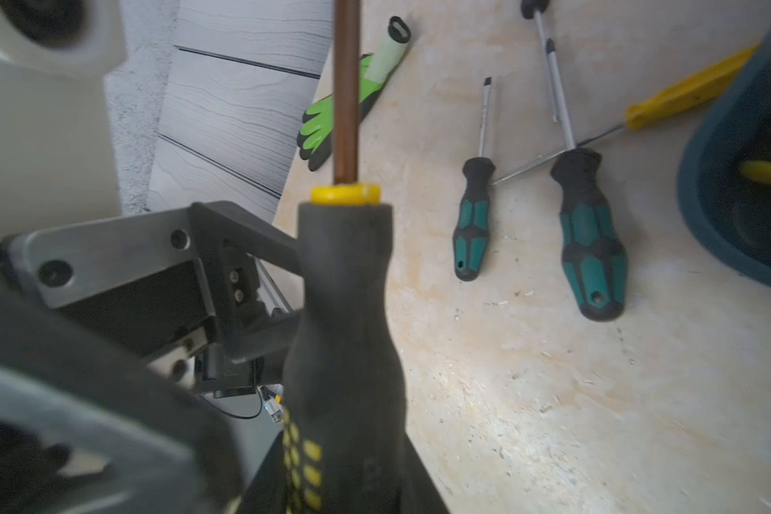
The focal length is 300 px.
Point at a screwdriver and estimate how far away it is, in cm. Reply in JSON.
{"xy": [478, 168], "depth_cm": 25.7}
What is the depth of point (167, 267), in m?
0.105
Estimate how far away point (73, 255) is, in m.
0.077
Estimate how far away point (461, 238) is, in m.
0.252
